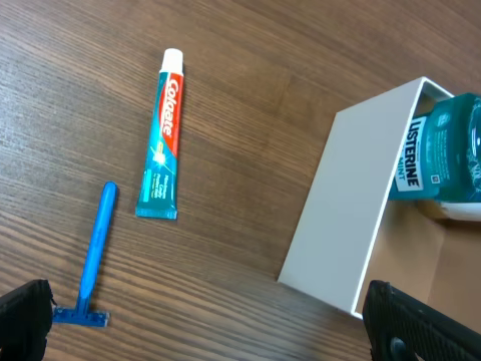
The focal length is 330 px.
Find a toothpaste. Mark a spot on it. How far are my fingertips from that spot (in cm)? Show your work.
Where the fingertips would meet: at (206, 296), depth ≈ 9.5 cm
Toothpaste: at (156, 199), depth ≈ 27.0 cm
Ahead = object depth - fingertip depth = 27.0 - 9.5 = 17.5 cm
Right of the fingertips ≈ -4.3 cm
Down from the fingertips ≈ -1.9 cm
Total distance = √(ahead² + right² + down²) = √(17.5² + (-4.3)² + (-1.9)²) = 18.1 cm
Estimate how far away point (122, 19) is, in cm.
28.6
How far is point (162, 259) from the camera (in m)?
0.28
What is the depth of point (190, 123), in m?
0.29
